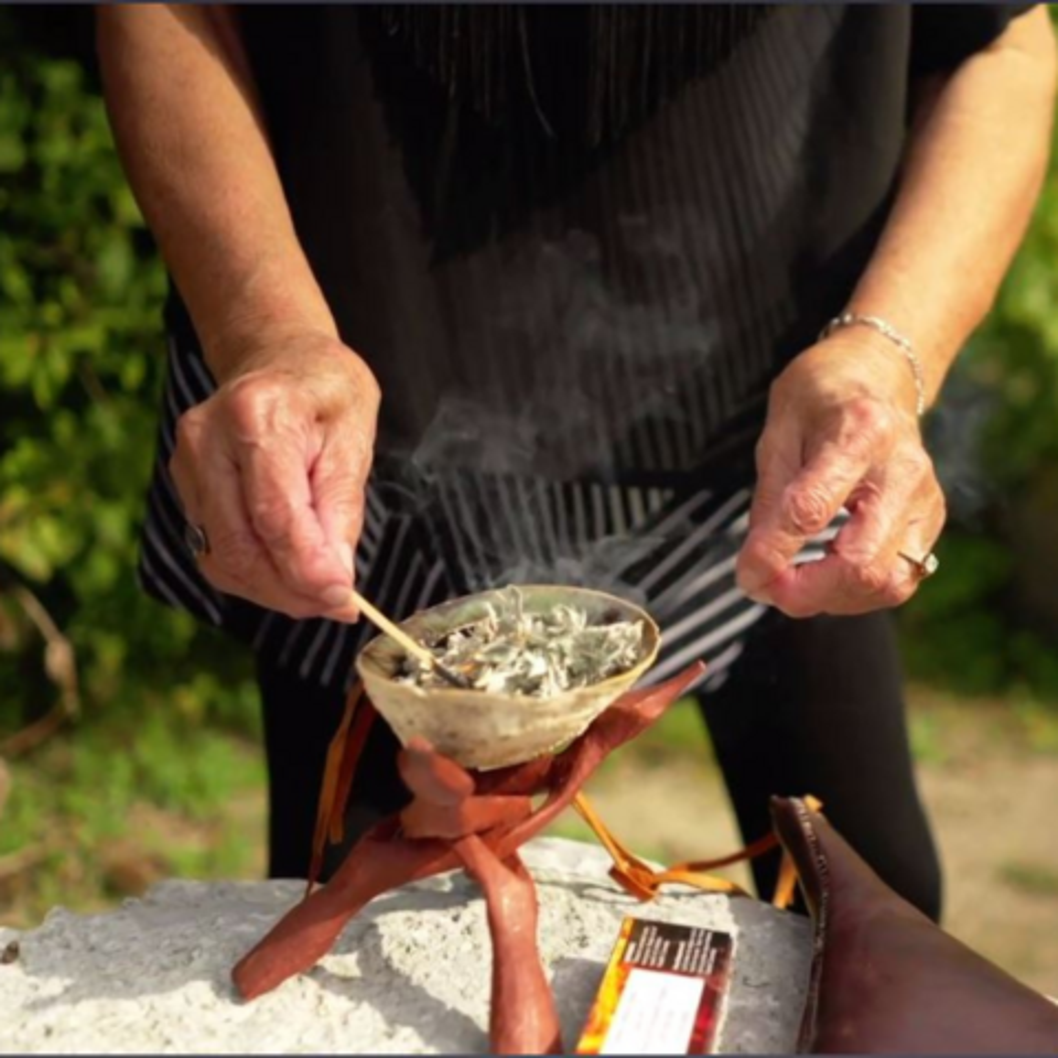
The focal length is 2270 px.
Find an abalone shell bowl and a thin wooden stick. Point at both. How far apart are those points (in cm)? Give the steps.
Abalone shell bowl: pixel (492, 713), depth: about 91.2 cm
Thin wooden stick: pixel (406, 642), depth: about 95.7 cm
Gap across the image: about 4.5 cm
Depth gap = 95.7 - 91.2 = 4.5 cm
Total distance = sqrt(gap across the image^2 + depth gap^2) = sqrt(4.5^2 + 4.5^2) = 6.4 cm
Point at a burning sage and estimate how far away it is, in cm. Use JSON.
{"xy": [532, 651], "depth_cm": 97.9}
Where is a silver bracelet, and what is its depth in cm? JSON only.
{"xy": [893, 338], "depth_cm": 114.2}
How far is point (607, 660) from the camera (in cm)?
98.2
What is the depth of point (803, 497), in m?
1.015
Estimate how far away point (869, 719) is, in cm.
127.4
